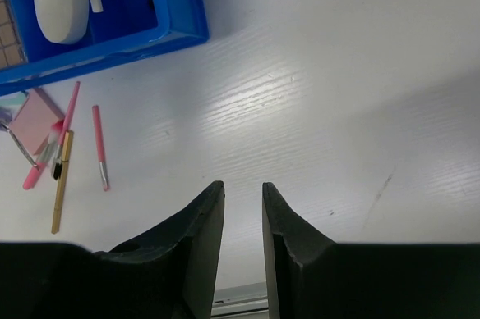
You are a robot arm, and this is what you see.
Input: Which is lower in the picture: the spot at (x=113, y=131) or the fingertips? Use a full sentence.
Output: In the picture, the fingertips appear lower than the spot at (x=113, y=131).
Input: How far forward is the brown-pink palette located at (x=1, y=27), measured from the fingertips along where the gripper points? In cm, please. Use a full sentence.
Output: Only counting the approach direction, the brown-pink palette located at (x=1, y=27) is forward of the fingertip plane by 22.5 cm.
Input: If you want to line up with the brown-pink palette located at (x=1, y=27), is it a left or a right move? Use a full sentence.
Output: To reach the brown-pink palette located at (x=1, y=27), the hand has to go left.
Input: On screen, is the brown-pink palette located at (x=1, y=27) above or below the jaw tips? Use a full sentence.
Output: In the image, the brown-pink palette located at (x=1, y=27) is above the jaw tips.
